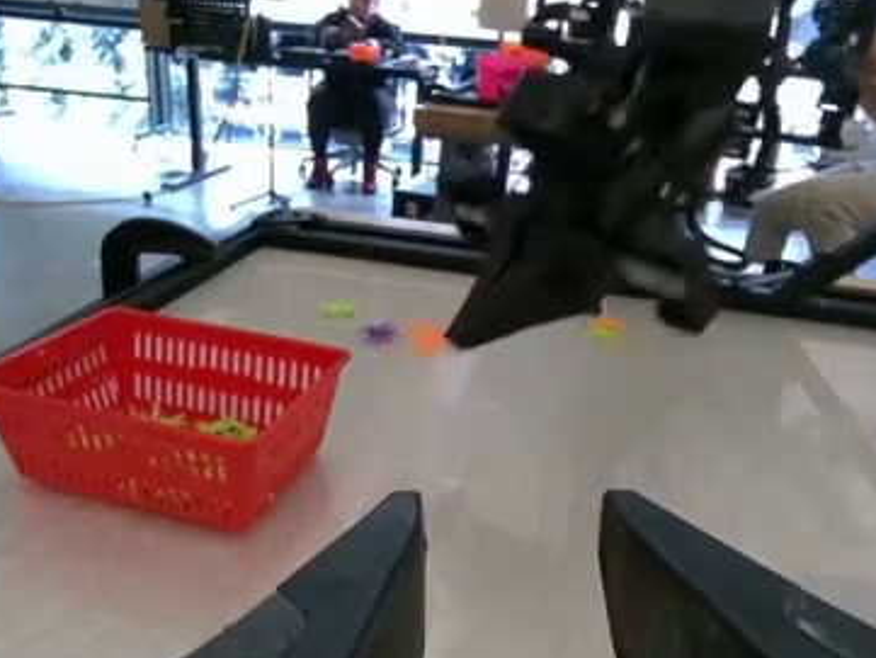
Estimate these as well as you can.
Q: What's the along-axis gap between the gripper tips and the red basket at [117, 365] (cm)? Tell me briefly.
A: About 31.9 cm.
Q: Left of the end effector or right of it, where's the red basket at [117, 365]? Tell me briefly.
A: Going by the photo, left.
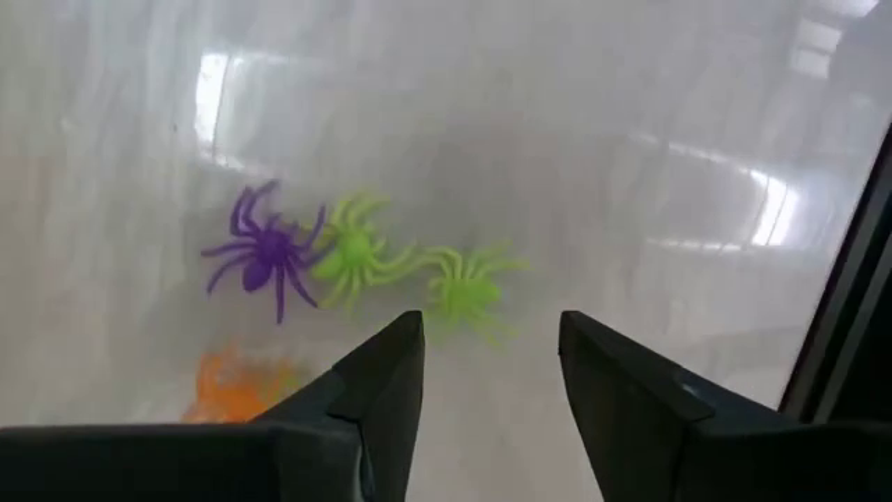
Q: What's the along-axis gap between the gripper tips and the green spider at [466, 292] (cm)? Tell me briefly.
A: About 1.1 cm.
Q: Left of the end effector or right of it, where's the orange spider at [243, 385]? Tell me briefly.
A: Going by the photo, left.
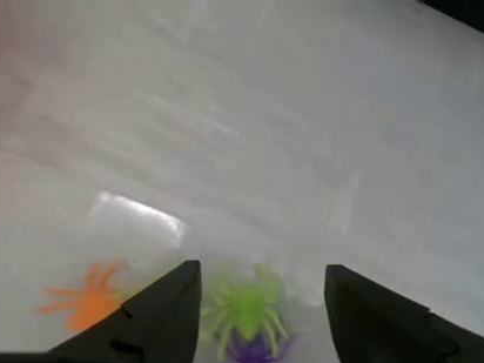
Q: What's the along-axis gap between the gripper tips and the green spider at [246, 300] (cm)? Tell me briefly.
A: About 2.3 cm.
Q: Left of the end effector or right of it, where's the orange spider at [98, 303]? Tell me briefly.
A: Going by the photo, left.
